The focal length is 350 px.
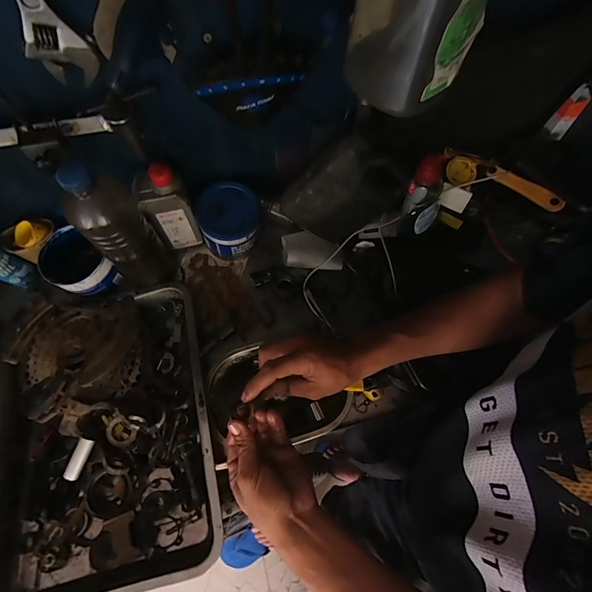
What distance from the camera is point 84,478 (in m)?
0.463

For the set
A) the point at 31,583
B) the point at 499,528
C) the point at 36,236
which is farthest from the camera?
the point at 36,236

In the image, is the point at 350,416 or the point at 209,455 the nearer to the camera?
the point at 209,455

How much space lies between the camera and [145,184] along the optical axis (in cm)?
48.9

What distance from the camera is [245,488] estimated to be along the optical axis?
1.171 ft

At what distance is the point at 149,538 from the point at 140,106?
0.539 m

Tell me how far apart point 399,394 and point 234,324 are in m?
0.288

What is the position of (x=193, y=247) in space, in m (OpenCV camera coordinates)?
(-0.187, -0.089, 0.632)

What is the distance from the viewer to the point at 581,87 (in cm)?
54.3

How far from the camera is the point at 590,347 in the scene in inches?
8.90

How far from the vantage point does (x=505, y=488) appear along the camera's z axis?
0.923ft

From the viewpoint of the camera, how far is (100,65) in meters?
0.367

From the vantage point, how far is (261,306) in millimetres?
592

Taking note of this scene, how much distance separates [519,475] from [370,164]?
15.24 inches

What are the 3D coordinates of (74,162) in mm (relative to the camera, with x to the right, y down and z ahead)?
(-229, -138, 357)

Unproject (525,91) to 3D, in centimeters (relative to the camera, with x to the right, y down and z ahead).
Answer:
(35.0, -31.1, 52.7)

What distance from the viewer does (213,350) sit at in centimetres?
55.8

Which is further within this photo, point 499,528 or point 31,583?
point 31,583

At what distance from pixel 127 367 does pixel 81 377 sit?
0.222ft

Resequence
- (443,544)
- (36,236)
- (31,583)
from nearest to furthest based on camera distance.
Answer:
(443,544), (31,583), (36,236)

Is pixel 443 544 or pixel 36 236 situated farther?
pixel 36 236

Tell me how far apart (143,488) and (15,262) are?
40.8cm

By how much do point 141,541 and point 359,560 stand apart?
0.277 meters
